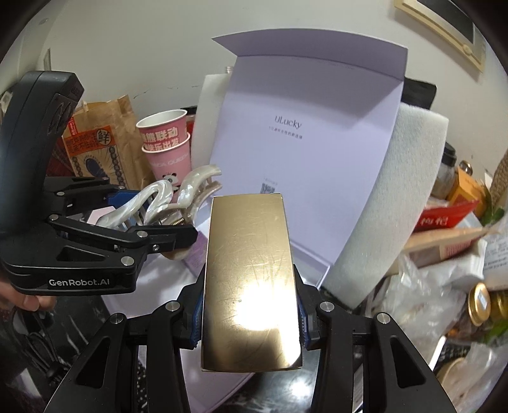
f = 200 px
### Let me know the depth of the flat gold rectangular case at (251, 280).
0.091m

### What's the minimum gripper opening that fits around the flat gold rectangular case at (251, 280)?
0.044m

